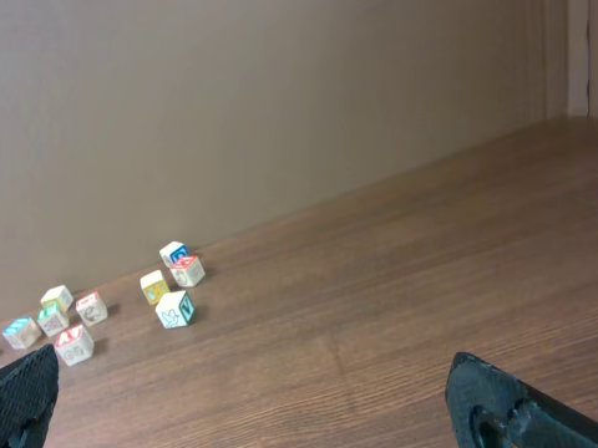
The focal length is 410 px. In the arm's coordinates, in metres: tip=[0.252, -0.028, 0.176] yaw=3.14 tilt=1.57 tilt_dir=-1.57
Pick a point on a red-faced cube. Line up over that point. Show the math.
Red-faced cube: pixel (186, 269)
Going straight down, the gripper lands: below the picture
Error right in the picture ≈ -0.151 m
Error up in the picture ≈ 0.386 m
Picture right, in the arm's axes = (cos(yaw), sin(yaw)) = (cos(3.14), sin(3.14)) = (-1.000, 0.002)
Picture up, in the arm's axes = (-sin(yaw), cos(yaw)) = (-0.002, -1.000)
Move = error right × picture right + error up × picture up = -0.151 × (-1.000, 0.002) + 0.386 × (-0.002, -1.000) = (0.150, -0.386) m
Target = tip + move = (0.252, -0.028) + (0.150, -0.386) = (0.402, -0.414) m
Length of the move = √(0.150² + (-0.386)²) = 0.414 m
Lined up already (within 0.02 m)? 0.414 ≥ 0.02, so no
